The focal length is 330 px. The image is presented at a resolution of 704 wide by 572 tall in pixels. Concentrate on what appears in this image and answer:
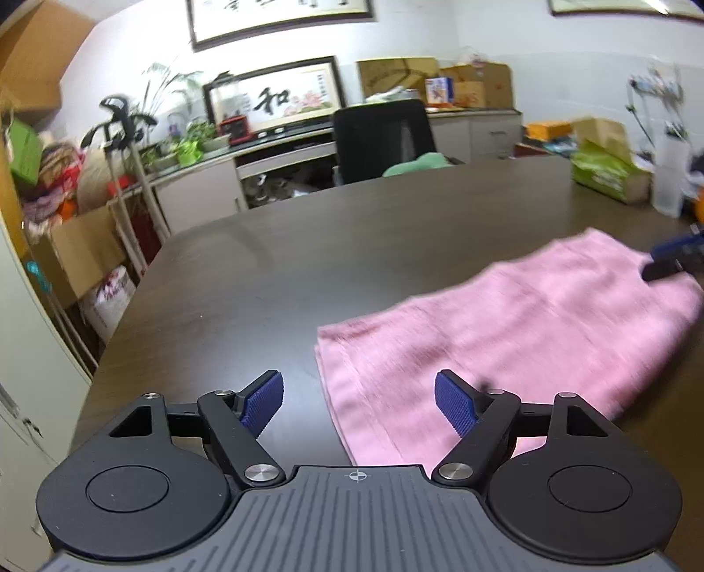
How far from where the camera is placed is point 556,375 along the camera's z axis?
0.567 feet

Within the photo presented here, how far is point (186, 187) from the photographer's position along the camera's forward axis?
1334 mm

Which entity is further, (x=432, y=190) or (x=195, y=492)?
(x=432, y=190)

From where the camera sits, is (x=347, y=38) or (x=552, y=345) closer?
(x=552, y=345)

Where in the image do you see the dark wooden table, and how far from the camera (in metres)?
[308,264], 0.359 metres

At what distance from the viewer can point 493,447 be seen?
0.07m

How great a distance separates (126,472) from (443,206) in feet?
1.54

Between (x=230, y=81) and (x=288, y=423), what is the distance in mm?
1902

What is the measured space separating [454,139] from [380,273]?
161.1 centimetres

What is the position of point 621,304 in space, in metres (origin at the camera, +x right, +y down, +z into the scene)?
(0.215, 0.006, 0.205)

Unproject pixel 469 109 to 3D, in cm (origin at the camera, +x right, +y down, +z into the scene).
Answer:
(62.5, -106.3, 157.3)

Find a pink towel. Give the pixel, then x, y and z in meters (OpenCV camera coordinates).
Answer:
(506, 335), at (0.102, 0.026, 0.211)

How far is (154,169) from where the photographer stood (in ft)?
4.38

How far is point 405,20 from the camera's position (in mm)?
1638

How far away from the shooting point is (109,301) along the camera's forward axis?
3.896ft

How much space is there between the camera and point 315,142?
1.50m

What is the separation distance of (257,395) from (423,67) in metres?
2.40

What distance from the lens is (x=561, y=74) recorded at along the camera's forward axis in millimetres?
1184

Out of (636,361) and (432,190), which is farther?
(432,190)
